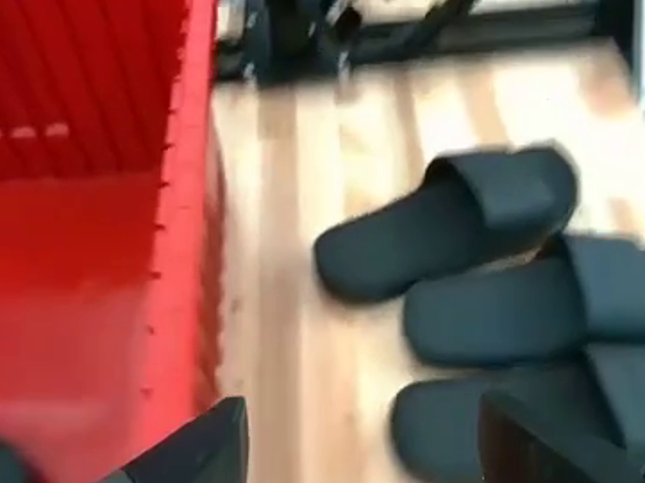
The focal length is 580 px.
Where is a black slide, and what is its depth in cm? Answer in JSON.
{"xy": [492, 204], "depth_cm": 47.1}
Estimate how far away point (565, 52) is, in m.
0.673
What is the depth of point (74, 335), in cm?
49.8
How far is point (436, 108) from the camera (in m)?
0.640
